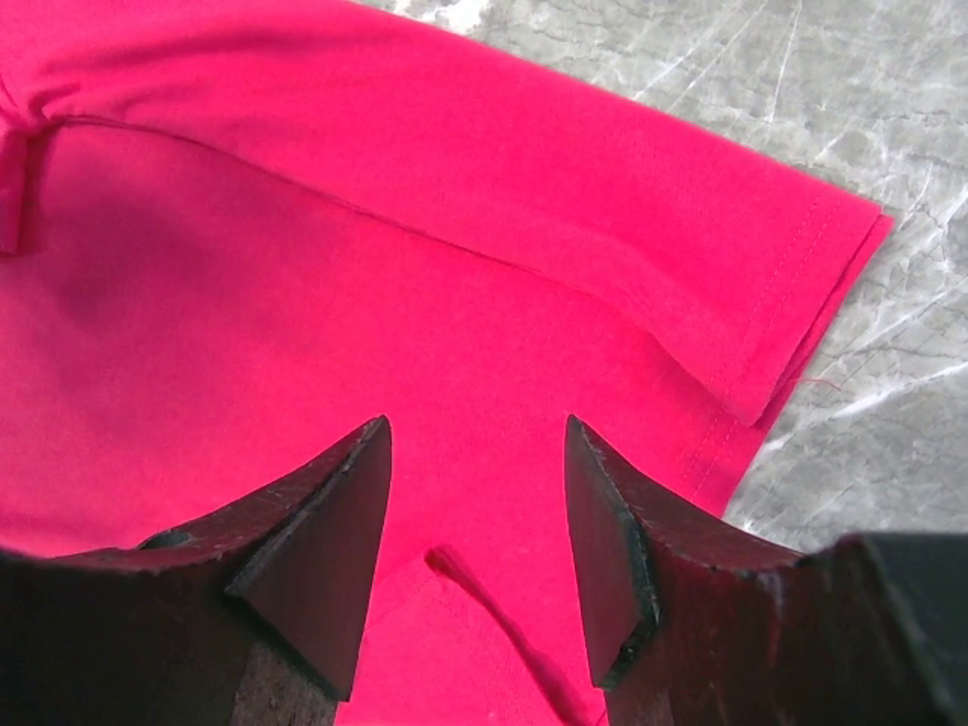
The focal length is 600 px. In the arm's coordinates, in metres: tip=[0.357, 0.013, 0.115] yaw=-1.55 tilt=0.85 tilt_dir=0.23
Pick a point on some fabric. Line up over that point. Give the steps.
Fabric: pixel (297, 220)
Where the gripper would land: (544, 393)
Gap right in the picture ≈ -0.113 m
Gap up in the picture ≈ 0.077 m
Picture right, in the arm's axes = (cos(yaw), sin(yaw)) = (cos(-1.55), sin(-1.55)) = (0.021, -1.000)
Picture up, in the arm's axes = (-sin(yaw), cos(yaw)) = (1.000, 0.021)
Move = gap right × picture right + gap up × picture up = -0.113 × (0.021, -1.000) + 0.077 × (1.000, 0.021) = (0.075, 0.115) m
Target = tip + move = (0.357, 0.013) + (0.075, 0.115) = (0.432, 0.128) m
Length of the move = √(0.075² + 0.115²) = 0.137 m
Lined up to begin with (within 0.02 m)? 0.137 ≥ 0.02, so no
